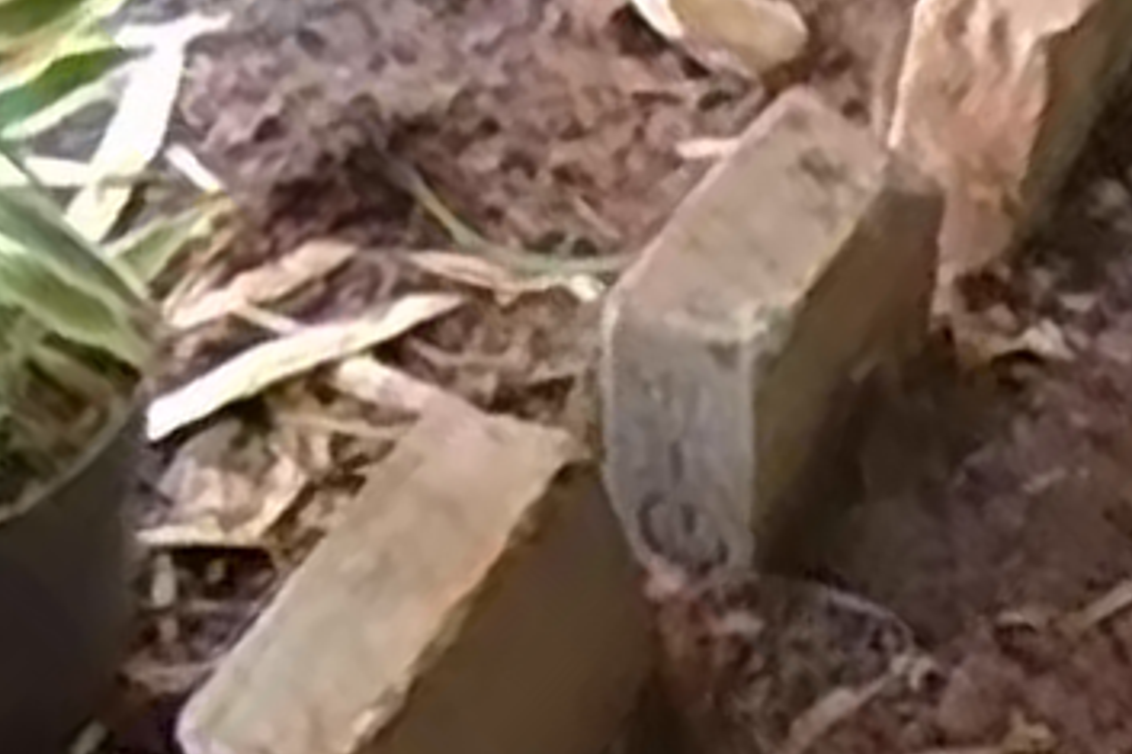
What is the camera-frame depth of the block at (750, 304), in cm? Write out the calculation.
Opposite edges: (907, 162), (635, 554)
Real size across the view ≈ 21.2 cm
Size in the image = √((907 − 635)² + (554 − 162)²) = 477 px
Focal length ≈ 2330 px
Depth = focal length × real size ÷ size in the image = 2330 × 21.2 ÷ 477 = 103.6 cm
